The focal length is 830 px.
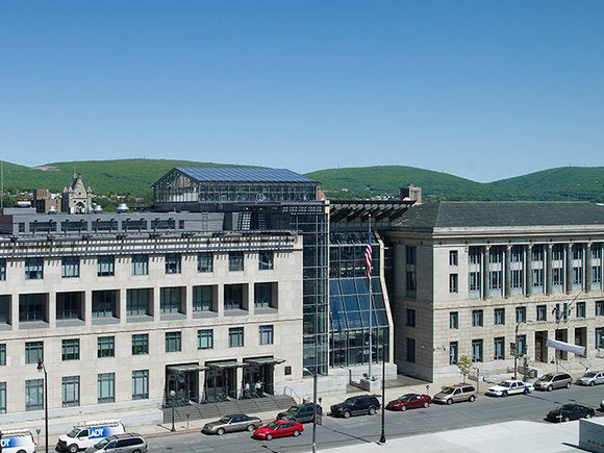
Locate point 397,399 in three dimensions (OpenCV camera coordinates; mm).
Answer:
(7750, 14142, 67533)

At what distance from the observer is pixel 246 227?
72.9 metres

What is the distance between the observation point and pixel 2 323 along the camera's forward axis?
56086 mm

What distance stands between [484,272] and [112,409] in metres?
38.3

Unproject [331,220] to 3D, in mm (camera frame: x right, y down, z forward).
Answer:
(2668, -527, 76364)

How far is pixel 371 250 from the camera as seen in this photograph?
250 feet

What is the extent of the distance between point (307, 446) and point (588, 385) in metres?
33.4

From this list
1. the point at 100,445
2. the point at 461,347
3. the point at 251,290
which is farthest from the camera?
the point at 461,347

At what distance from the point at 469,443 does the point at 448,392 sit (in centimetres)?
1338

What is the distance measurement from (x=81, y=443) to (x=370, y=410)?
23245 millimetres

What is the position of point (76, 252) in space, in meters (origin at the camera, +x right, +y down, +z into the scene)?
(-16.13, 1.85, 57.99)

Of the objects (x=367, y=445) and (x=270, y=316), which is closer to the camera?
(x=367, y=445)

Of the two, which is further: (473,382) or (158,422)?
(473,382)

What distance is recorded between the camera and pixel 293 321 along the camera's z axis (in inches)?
2636

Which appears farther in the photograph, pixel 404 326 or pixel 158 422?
pixel 404 326

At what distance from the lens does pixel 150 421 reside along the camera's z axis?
193 feet

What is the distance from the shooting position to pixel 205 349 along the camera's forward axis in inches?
2482

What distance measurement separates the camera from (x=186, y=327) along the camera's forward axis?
62.1 meters

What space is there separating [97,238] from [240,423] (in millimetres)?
16788

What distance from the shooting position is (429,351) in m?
75.8

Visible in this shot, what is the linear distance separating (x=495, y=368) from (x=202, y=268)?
31.4m

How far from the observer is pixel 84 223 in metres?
64.2

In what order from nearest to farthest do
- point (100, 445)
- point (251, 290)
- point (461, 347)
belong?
point (100, 445)
point (251, 290)
point (461, 347)
